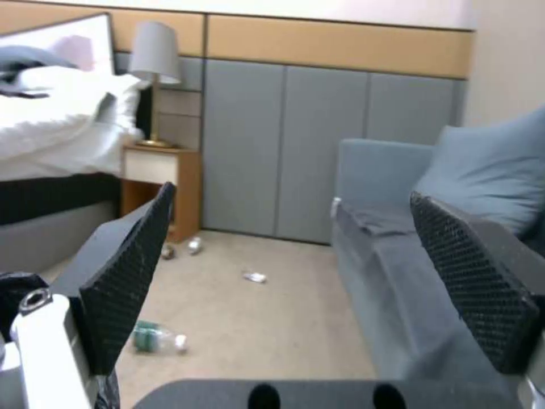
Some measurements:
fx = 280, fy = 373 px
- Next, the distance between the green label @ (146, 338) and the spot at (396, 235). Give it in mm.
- Roughly 787 millimeters in a straight line.
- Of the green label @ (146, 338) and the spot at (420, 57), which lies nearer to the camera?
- the green label @ (146, 338)
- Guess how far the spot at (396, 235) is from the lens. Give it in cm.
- Its depth is about 87.9 centimeters.
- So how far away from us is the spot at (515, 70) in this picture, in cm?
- It's roughly 142.4 centimeters from the lens.
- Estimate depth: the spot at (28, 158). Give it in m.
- About 1.077 meters.
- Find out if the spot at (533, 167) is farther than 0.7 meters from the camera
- Yep.
